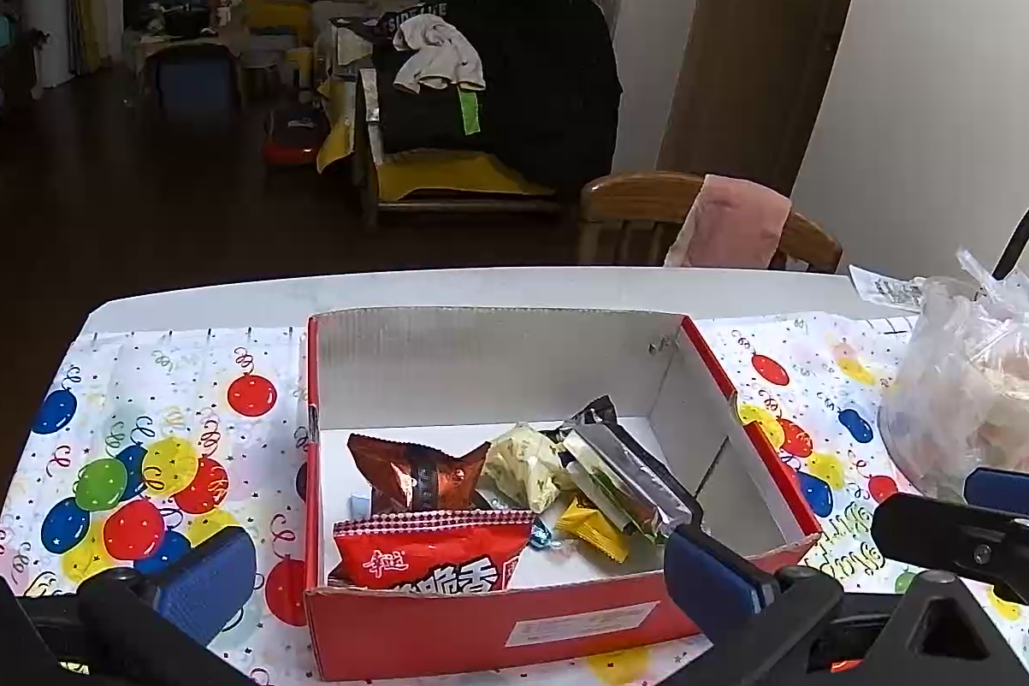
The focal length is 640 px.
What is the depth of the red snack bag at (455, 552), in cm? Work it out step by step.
Real size ≈ 9.3 cm
Endpoints: (340, 552), (519, 552)
Apparent size = 519 − 340 = 179 px
Depth = focal length × real size / apparent size = 640 × 9.3 / 179 = 33.3 cm
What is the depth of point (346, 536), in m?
0.307
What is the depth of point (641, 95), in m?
2.121
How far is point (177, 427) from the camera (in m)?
0.467
